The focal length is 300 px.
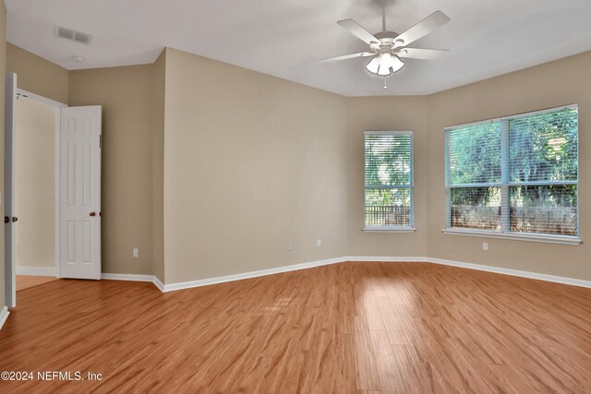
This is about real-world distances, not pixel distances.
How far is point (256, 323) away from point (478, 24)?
383cm

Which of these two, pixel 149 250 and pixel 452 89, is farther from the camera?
pixel 452 89

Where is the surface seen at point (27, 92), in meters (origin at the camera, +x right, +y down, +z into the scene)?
(-3.35, -1.30, 3.80)

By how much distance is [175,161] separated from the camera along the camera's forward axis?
3.86 metres

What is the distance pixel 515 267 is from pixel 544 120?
216 cm

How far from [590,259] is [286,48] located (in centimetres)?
472

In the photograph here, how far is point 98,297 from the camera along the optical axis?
3518 millimetres

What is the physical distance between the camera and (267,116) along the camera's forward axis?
466cm

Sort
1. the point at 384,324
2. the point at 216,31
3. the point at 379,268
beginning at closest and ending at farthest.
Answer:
the point at 384,324 → the point at 216,31 → the point at 379,268

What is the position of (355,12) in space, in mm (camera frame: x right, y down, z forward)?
(589, -1828, 3016)

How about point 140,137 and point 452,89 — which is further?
point 452,89

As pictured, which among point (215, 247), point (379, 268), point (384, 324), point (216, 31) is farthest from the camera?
point (379, 268)

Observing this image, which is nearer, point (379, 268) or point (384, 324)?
point (384, 324)

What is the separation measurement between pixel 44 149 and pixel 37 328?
9.83 ft

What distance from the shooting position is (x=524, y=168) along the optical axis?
448 cm

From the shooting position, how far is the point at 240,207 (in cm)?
438

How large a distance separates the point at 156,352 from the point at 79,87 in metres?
4.06

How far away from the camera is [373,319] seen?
289 cm

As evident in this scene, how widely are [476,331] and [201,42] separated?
4177 millimetres

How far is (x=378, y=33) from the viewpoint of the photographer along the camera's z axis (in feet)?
10.4

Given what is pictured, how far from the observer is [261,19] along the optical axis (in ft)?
10.4

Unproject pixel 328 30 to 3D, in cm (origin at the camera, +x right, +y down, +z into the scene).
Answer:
(36, -183, 336)

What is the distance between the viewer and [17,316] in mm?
2955
